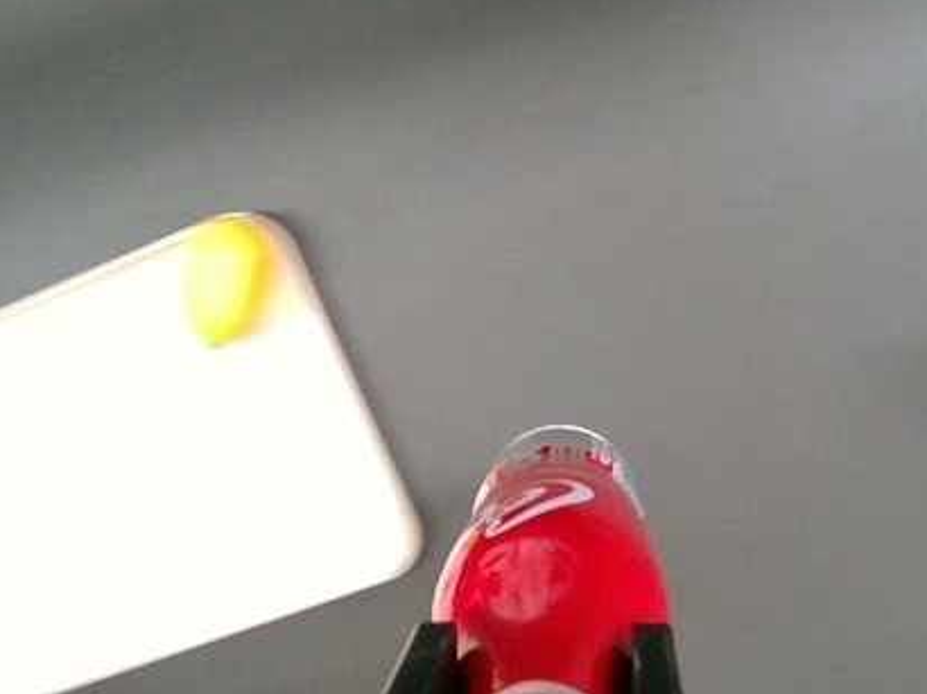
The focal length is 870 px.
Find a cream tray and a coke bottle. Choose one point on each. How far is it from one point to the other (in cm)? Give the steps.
Cream tray: pixel (105, 473), depth ≈ 59.8 cm
Coke bottle: pixel (550, 609), depth ≈ 14.7 cm
Offset across the image ≈ 32.8 cm
Depth offset = 59.8 − 14.7 = 45.1 cm
Distance = √(offset across the image² + depth offset²) = √(32.8² + 45.1²) = 55.8 cm
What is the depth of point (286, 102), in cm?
53.9
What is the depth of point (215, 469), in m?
0.592
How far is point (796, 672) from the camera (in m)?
0.597
